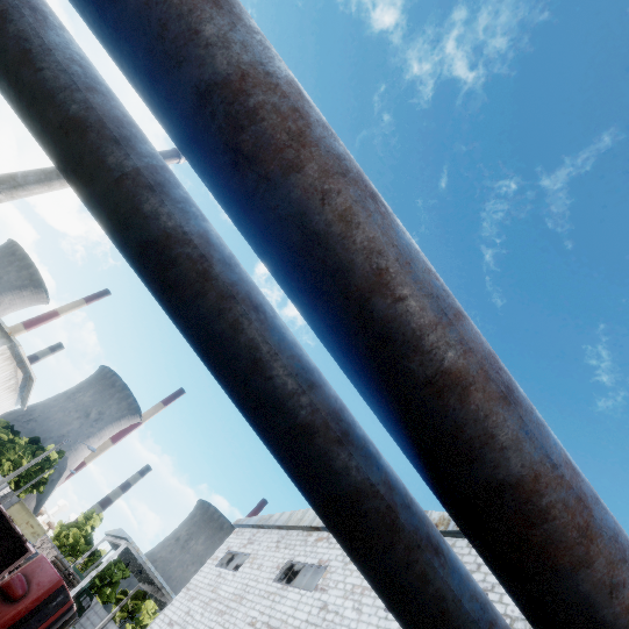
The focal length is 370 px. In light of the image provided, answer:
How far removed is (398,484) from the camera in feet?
7.70

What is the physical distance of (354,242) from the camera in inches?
56.0

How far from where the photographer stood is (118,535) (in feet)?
116

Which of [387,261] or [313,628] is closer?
[387,261]

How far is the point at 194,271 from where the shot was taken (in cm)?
215

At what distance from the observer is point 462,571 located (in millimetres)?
2347

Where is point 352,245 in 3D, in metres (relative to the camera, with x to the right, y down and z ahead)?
(0.14, -0.25, 1.42)

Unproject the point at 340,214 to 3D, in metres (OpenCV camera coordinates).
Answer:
(0.09, -0.37, 1.42)

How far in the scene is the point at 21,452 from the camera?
152ft

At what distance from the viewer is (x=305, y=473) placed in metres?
2.18

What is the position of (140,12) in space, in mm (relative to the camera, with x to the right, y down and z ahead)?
(-656, -1128, 1426)

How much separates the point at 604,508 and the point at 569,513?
24 centimetres

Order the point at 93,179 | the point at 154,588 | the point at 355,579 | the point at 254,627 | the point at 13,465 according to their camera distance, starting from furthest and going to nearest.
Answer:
1. the point at 13,465
2. the point at 154,588
3. the point at 254,627
4. the point at 355,579
5. the point at 93,179

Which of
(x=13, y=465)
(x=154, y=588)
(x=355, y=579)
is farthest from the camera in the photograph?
(x=13, y=465)

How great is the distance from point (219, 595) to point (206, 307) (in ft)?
63.9

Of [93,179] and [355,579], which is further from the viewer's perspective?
[355,579]

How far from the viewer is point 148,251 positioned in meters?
2.15

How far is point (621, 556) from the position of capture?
148 centimetres

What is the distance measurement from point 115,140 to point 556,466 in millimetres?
2748

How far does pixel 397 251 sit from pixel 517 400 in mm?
767

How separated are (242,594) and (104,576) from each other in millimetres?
53531

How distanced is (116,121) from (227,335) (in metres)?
1.45

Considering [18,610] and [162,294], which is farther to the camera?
[18,610]
